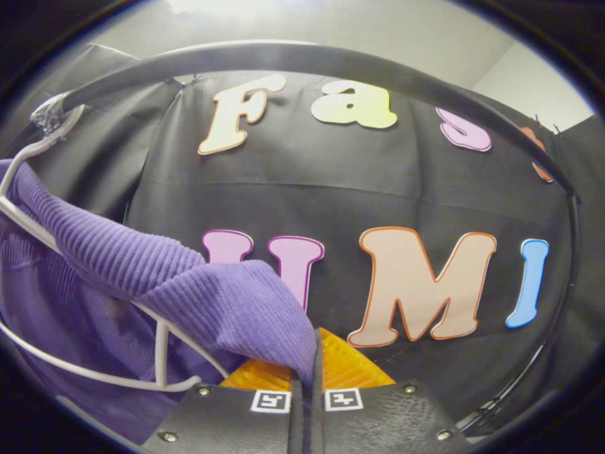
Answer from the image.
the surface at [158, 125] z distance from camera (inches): 25.3
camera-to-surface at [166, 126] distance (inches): 25.7
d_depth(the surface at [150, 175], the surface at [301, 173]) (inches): 3.7
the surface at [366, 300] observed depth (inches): 16.9
